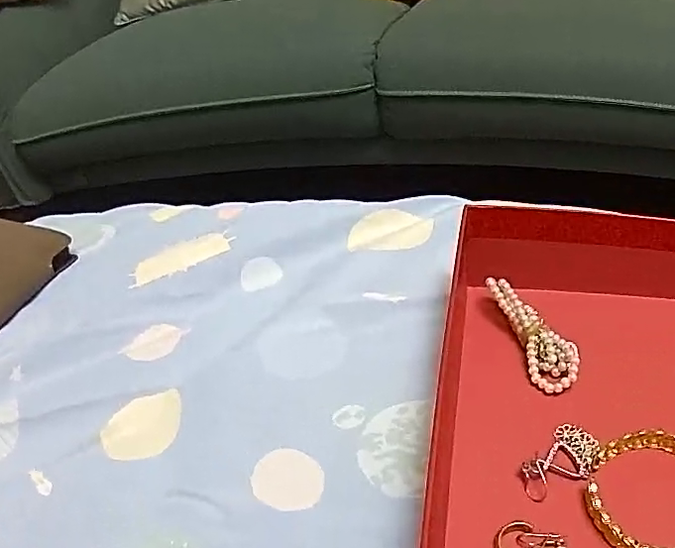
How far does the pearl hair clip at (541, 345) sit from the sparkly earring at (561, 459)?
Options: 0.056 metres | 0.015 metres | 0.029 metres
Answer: 0.056 metres
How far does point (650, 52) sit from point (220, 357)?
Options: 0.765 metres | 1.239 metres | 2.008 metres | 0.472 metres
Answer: 0.765 metres
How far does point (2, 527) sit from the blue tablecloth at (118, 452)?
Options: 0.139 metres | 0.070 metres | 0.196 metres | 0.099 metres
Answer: 0.070 metres
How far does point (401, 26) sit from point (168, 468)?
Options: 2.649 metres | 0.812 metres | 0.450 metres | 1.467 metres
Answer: 0.812 metres
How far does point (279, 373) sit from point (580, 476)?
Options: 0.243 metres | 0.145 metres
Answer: 0.145 metres
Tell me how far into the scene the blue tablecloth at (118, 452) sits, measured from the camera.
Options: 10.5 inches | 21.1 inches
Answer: 10.5 inches
